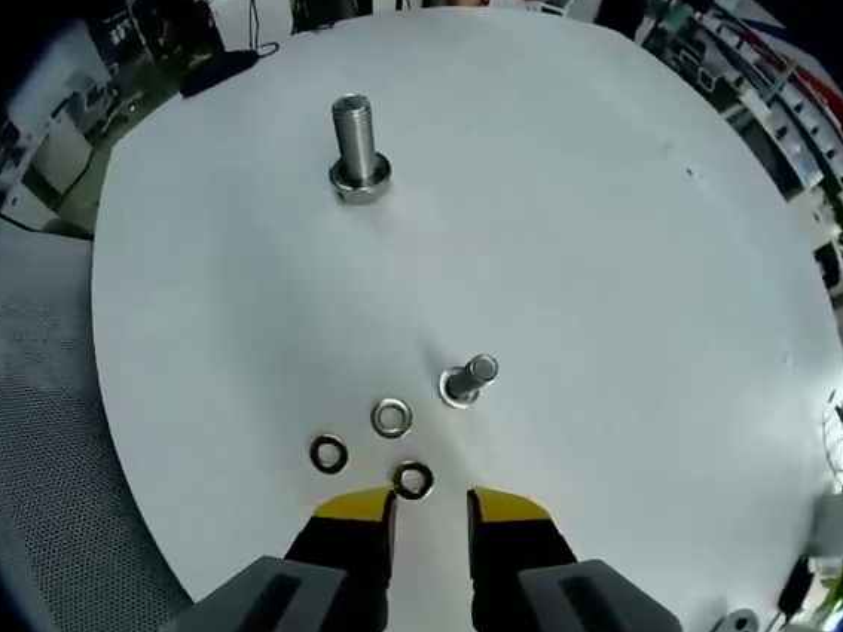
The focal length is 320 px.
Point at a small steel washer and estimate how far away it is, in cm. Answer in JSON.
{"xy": [388, 403], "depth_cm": 15.0}
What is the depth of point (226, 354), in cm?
15.2
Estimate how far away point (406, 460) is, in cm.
14.5
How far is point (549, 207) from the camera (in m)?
0.181
